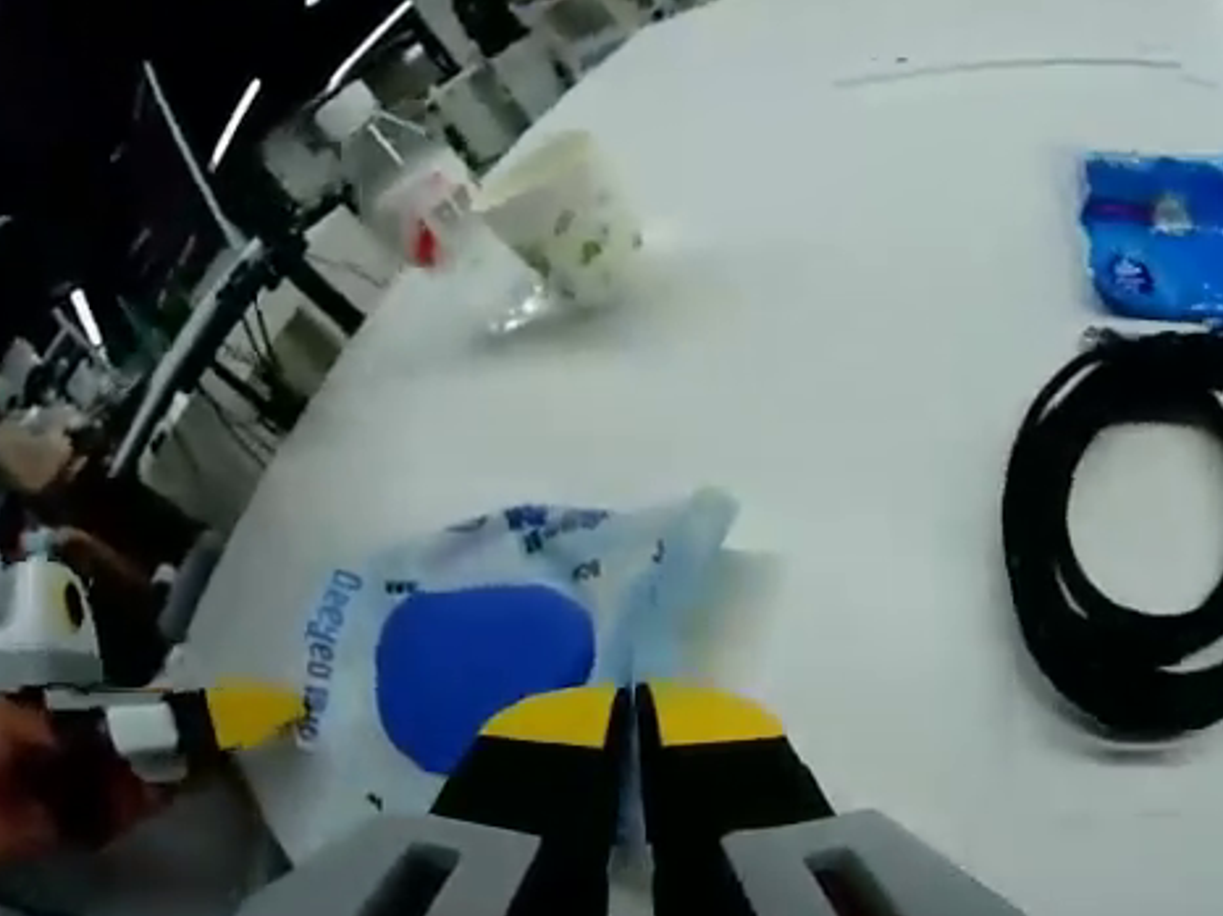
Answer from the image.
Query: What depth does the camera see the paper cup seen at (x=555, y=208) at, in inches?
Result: 9.6 in from the camera.
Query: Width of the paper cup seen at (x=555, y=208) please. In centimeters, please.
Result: My estimate is 5.9 cm.
